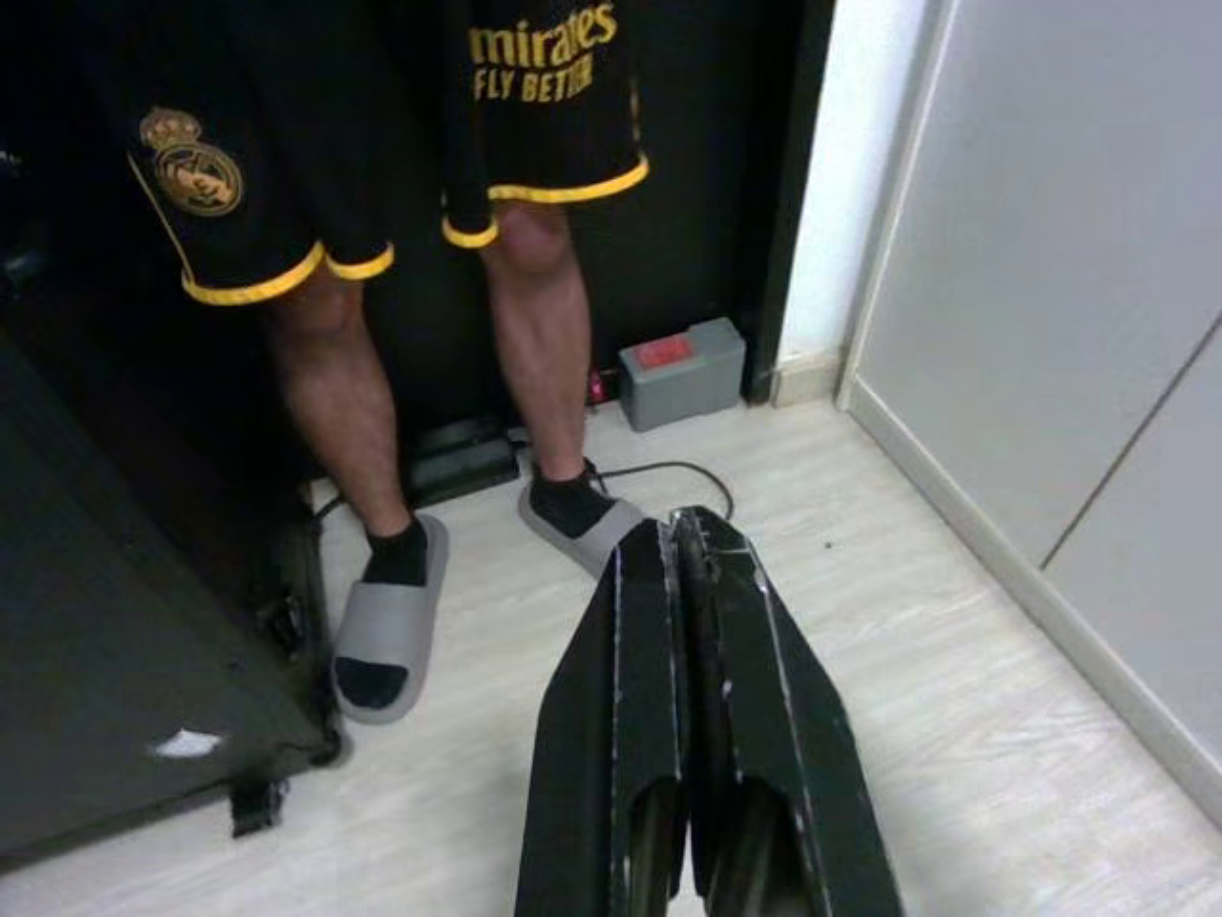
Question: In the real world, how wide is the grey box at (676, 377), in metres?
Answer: Around 0.120 metres across.

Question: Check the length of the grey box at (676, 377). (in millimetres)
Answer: Roughly 179 millimetres at its longest.

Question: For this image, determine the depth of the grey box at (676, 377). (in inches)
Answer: 43.3 inches or so.

